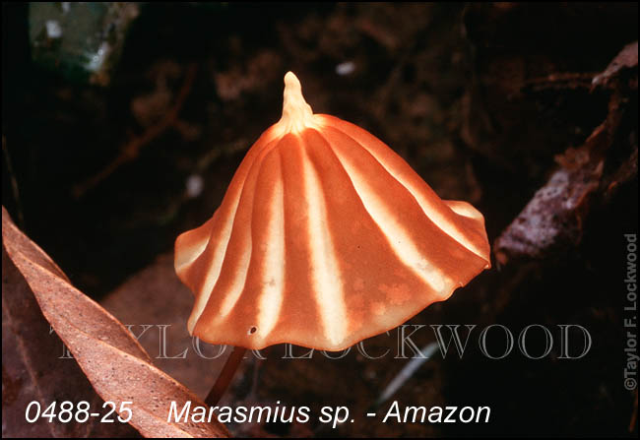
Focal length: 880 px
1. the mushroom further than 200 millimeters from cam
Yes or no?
No.
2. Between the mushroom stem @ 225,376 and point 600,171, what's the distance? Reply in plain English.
Looks like 37 millimeters.
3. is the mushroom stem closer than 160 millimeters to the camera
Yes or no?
Yes.
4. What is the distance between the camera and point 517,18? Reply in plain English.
84 millimeters.
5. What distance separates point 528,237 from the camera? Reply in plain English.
Around 80 millimeters.
